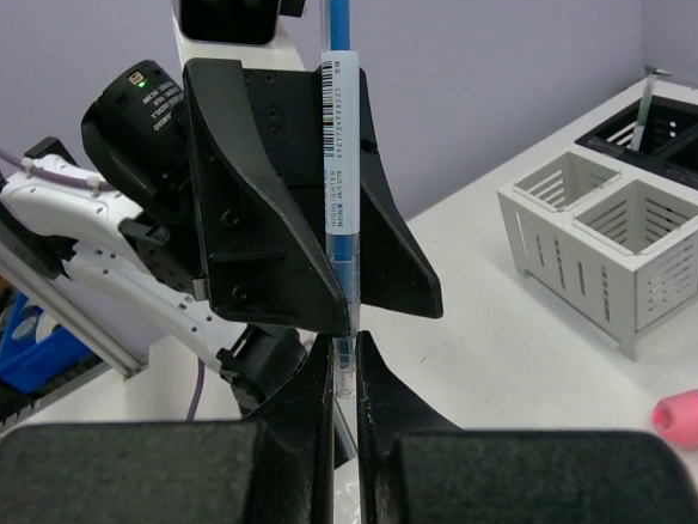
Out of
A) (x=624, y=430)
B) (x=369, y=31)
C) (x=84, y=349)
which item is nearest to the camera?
(x=624, y=430)

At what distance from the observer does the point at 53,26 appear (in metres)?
0.550

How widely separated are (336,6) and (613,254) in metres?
0.367

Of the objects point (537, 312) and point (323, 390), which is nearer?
point (323, 390)

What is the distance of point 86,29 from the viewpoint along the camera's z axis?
1.843ft

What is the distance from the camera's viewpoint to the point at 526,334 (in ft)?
1.745

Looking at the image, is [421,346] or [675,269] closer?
[675,269]

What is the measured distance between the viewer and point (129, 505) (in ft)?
0.100

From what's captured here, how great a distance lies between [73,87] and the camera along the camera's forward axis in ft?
1.926

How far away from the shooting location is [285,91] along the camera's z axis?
7.79 inches

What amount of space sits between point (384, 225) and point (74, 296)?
0.690 meters

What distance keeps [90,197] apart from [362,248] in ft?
0.966

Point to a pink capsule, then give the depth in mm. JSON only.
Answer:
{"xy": [691, 416], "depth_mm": 365}

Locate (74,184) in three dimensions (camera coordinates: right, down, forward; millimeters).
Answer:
(-224, -63, 384)

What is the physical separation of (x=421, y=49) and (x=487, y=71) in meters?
0.124

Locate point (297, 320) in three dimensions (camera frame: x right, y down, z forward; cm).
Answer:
(-1.7, 1.9, 15.2)

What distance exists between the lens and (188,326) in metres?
0.477

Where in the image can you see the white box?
[611, 238]

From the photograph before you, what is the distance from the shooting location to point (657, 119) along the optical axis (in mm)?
526
